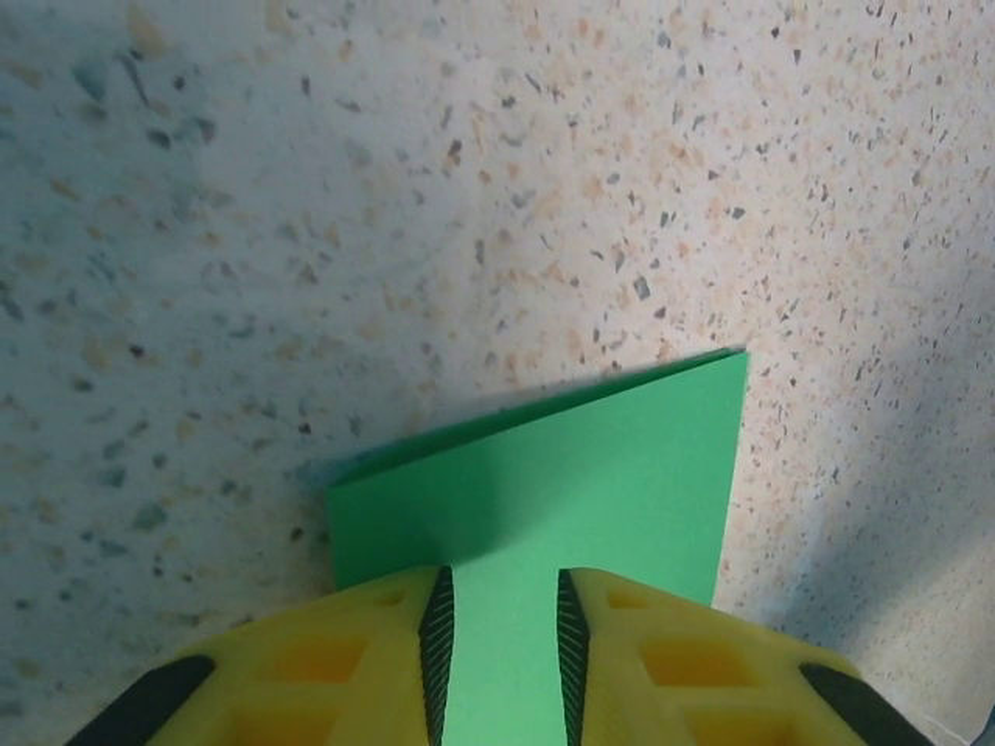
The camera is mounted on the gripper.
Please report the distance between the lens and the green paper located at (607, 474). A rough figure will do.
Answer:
approx. 117 mm
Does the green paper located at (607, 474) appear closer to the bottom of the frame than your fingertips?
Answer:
no
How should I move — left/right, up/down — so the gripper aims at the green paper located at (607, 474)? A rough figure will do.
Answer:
19 mm to the right and 2 mm up
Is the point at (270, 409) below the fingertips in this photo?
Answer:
no
